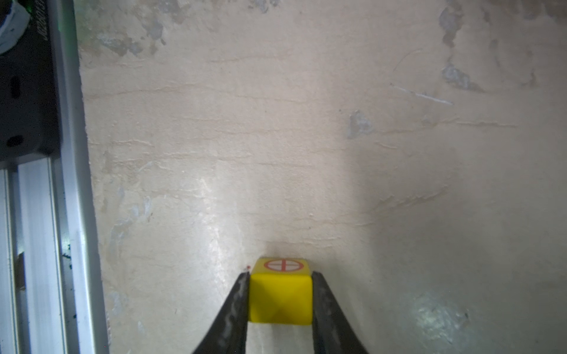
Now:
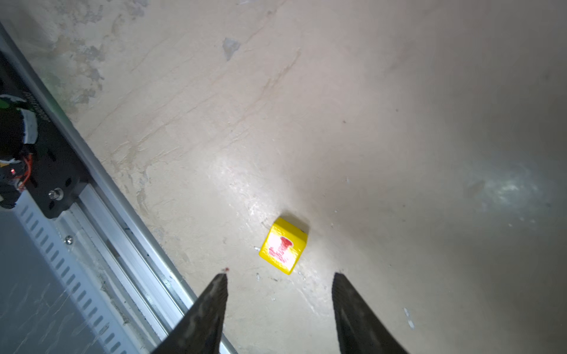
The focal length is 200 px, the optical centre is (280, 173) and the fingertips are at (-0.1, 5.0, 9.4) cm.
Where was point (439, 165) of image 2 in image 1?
out of view
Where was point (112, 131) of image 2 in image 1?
[134, 114]
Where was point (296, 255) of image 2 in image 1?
out of view
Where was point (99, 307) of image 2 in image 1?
out of view
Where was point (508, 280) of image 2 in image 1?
out of view
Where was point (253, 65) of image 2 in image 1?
[379, 166]
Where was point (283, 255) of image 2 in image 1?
out of view
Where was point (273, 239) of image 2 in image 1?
out of view
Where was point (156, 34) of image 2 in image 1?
[270, 44]
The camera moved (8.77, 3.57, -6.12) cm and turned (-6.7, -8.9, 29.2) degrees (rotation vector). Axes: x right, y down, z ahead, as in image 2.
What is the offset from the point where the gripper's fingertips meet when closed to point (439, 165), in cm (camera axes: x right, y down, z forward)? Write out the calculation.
Same point in image 1: out of view, so can't triangulate
Depth by eye ~ 14.4 cm
Right of the camera = (x - centre x) * depth / focal length = (439 - 280) * 14.4 / 200 = 11.4 cm
Down from the camera = (y - centre y) * depth / focal length = (165 - 173) * 14.4 / 200 = -0.6 cm
Offset = (right, down, depth) - fingertips = (11.4, -0.6, 14.4) - (-0.1, 5.0, 9.4) = (11.5, -5.6, 5.0) cm
Between the fingers? no
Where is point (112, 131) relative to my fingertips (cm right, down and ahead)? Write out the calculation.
Same point in image 1: (134, 114)
Lens distortion: small
Corrected for the turn = (134, 114) rotated by (6.7, 8.9, -29.2) degrees = (160, 162)
Disparity in x = 160 - 112 = 48 px
Pixels from centre = 160 - 280 = -120 px
Depth = (focal length * move right - pixels from centre * move ahead) / disparity = (200 * 8.77 - (-120) * (-6.12)) / 48 = (1754 - 734.4) / 48 = 1019.6 / 48 = 21.2 cm
Right of the camera ~ -17.8 cm
Down from the camera ~ -4.3 cm
Offset = (right, down, depth) - fingertips = (-17.8, -4.3, 21.2) - (-0.1, 5.0, 9.4) = (-17.7, -9.3, 11.8) cm
Between the fingers? no
